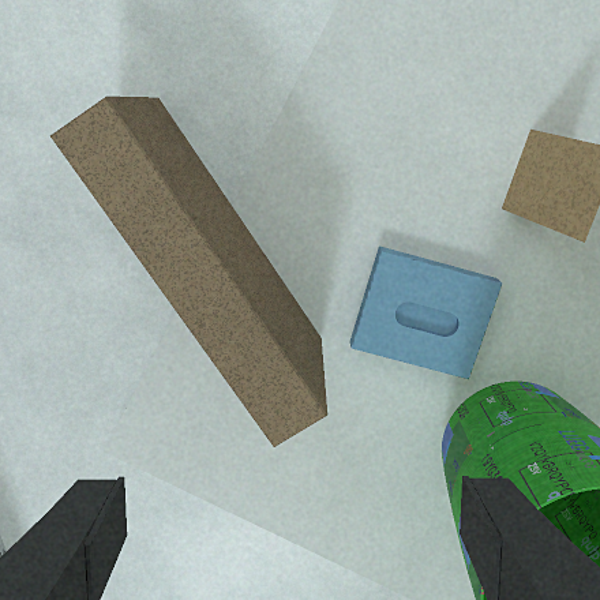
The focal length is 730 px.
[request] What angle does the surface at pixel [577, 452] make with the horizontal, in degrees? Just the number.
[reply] 88
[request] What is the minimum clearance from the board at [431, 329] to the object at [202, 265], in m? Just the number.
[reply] 0.015
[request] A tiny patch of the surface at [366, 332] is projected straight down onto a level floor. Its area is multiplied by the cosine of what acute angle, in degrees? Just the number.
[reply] 1
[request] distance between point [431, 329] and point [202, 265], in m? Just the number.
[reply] 0.149
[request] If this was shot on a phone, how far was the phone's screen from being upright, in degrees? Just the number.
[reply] 75
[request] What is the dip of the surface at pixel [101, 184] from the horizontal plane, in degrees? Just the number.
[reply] 0
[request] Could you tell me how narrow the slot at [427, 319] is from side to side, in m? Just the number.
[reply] 0.013
